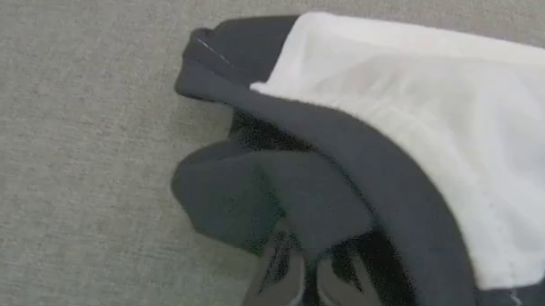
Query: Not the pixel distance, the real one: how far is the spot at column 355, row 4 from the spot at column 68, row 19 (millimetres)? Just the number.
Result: 141
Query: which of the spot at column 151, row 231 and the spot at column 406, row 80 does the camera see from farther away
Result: spot at column 151, row 231
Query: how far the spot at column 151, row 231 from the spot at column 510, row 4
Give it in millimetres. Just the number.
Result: 232
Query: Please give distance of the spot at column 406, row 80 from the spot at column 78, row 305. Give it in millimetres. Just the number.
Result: 127
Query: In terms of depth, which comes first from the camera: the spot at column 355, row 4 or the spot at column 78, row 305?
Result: spot at column 78, row 305
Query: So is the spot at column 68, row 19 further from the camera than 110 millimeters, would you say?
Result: Yep.
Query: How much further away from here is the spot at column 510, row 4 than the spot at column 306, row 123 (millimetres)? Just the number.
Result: 126
